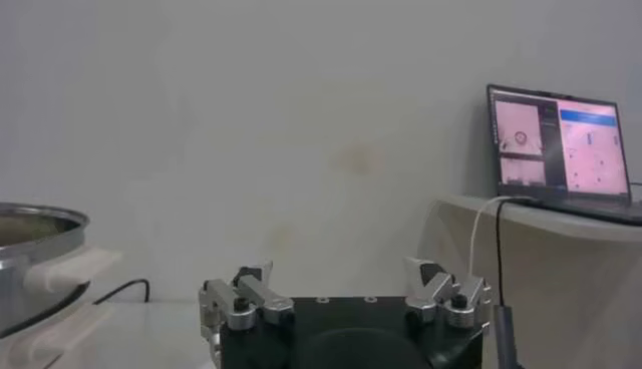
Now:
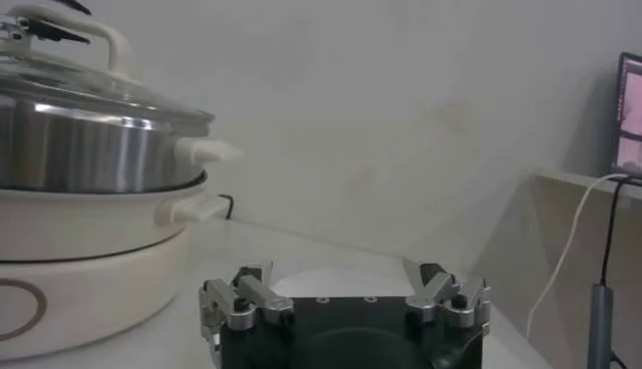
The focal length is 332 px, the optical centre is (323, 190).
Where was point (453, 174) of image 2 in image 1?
[367, 214]
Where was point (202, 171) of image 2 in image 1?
[80, 284]
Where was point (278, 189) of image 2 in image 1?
[196, 260]
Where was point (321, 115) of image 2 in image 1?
[228, 180]
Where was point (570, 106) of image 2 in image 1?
[457, 135]
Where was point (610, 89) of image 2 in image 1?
[486, 116]
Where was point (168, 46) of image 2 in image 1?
[52, 134]
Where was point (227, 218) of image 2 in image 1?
[145, 301]
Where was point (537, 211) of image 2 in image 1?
[449, 233]
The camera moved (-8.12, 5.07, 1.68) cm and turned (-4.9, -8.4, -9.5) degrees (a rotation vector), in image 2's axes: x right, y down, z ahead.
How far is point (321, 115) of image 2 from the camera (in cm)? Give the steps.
Same point in image 1: (228, 180)
Lens distortion: small
With the camera's turn undone = (228, 180) rotated by (4.9, 8.4, 9.5) degrees = (283, 141)
Shift in x = 283 - 321 = -38 px
Pixels from centre = 283 - 323 = -40 px
Depth = (focal length * move right - pixels from centre * move ahead) / shift = (332 * (-8.12) - (-40) * 1.68) / (-38) = (-2695.84 - (-67.2)) / (-38) = -2628.64 / (-38) = 69.2 cm
